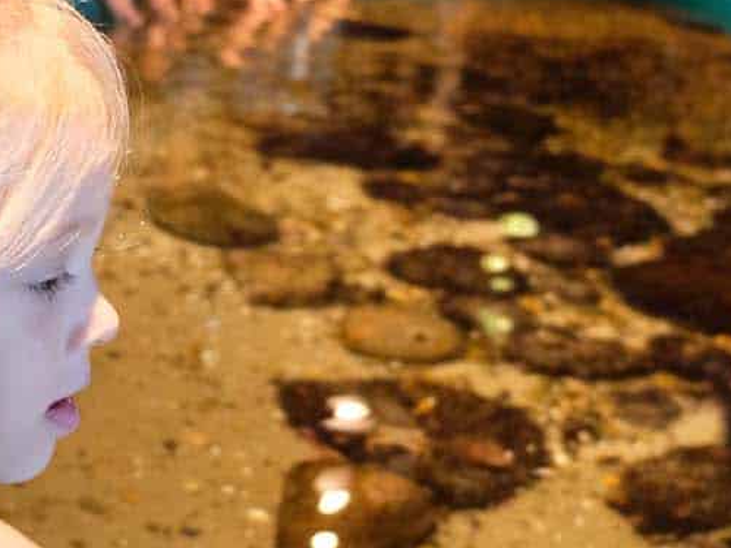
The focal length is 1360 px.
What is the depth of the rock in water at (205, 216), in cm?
351.2
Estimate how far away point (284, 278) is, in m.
3.216
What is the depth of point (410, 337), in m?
2.971
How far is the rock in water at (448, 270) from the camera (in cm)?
332.4
